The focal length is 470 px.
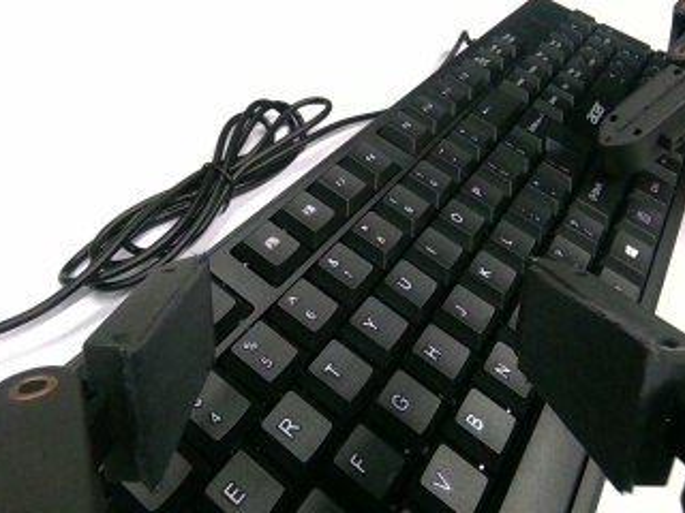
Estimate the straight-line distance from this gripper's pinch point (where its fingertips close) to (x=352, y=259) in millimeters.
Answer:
35

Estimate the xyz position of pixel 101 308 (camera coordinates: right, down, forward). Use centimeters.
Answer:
(-7.7, 1.7, 14.5)

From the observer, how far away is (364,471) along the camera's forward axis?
0.112 metres

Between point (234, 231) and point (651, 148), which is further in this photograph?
point (651, 148)

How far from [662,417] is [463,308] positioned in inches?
3.08

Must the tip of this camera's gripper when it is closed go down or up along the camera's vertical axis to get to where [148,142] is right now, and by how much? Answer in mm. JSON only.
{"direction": "up", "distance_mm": 56}

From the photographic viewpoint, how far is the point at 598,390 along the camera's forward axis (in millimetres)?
77

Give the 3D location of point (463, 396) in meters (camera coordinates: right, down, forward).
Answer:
(0.034, 0.039, 0.132)

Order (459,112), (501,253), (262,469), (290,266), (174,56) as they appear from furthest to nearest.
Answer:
(174,56), (459,112), (501,253), (290,266), (262,469)

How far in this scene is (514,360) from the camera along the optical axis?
0.457 feet

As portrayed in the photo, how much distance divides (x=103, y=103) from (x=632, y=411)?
8.72 inches

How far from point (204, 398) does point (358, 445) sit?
0.040 metres

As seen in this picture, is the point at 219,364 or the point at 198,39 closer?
the point at 219,364

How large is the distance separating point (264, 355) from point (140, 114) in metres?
0.139

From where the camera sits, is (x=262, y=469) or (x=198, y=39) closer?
(x=262, y=469)

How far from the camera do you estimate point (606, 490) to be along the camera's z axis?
124 millimetres

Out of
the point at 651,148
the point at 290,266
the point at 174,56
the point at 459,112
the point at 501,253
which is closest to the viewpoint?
the point at 290,266

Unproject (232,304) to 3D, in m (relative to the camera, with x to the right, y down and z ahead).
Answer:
(-0.031, 0.014, 0.130)

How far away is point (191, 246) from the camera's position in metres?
0.165

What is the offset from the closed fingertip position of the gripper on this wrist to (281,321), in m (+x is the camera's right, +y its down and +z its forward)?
(-0.023, 0.011, 0.019)

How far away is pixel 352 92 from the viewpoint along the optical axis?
9.38 inches

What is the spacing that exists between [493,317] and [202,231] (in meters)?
0.103

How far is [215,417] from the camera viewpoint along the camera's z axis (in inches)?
4.38

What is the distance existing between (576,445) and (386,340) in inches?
2.31

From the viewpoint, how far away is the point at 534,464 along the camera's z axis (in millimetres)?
123

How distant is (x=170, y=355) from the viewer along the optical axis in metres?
0.075

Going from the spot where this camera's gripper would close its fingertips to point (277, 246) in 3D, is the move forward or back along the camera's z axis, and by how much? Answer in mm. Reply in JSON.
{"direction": "forward", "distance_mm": 31}
